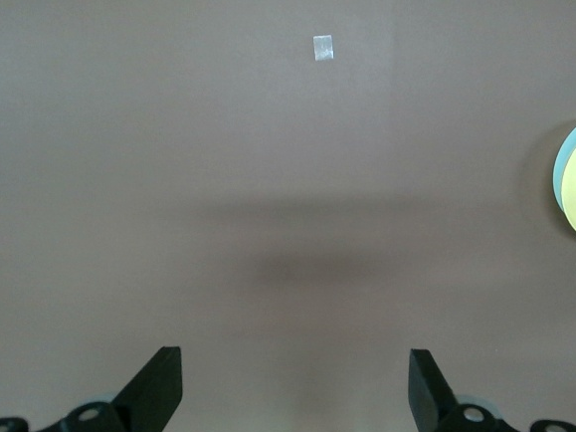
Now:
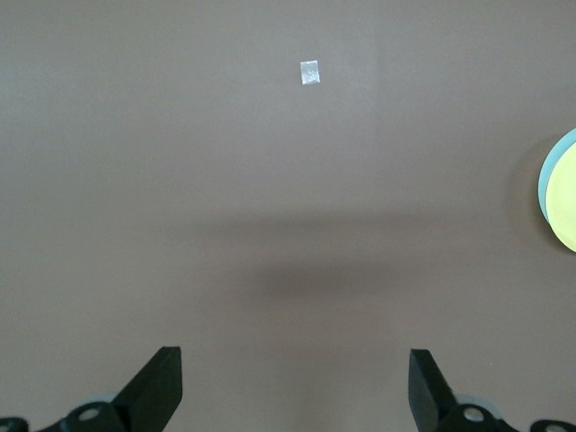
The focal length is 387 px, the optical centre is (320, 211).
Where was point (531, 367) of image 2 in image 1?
[537, 356]
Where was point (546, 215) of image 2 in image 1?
[561, 203]
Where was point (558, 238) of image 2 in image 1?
[572, 227]
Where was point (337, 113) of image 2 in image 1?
[350, 92]
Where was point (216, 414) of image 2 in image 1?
[217, 397]
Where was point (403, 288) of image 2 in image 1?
[411, 273]
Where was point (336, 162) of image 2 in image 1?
[347, 143]
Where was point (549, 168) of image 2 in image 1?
[566, 154]
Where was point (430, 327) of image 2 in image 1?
[437, 314]
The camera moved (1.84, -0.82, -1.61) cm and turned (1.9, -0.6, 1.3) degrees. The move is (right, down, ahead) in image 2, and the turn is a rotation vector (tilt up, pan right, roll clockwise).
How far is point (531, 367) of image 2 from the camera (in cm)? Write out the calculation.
Same point in image 1: (537, 356)
Lens distortion: small
Corrected for the turn = (537, 356) rotated by (-1.9, 0.6, -1.3) degrees = (549, 367)
Shift in x = 549 − 531 = 18 px
Pixels from centre = 549 − 320 = 229 px
Depth = (focal length × move right − pixels from centre × move ahead) ÷ shift = (387 × 1.84 − 229 × (-1.61)) ÷ 18 = (712.08 − (-368.69)) ÷ 18 = 1080.77 ÷ 18 = 60.0 cm
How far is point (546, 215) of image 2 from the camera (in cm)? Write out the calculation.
Same point in image 1: (561, 203)
Lens distortion: small
Corrected for the turn = (561, 203) rotated by (-1.9, 0.6, -1.3) degrees = (566, 210)
Shift in x = 566 − 546 = 20 px
Pixels from centre = 566 − 320 = 246 px
Depth = (focal length × move right − pixels from centre × move ahead) ÷ shift = (387 × 1.84 − 246 × (-1.61)) ÷ 20 = (712.08 − (-396.06)) ÷ 20 = 1108.14 ÷ 20 = 55.4 cm
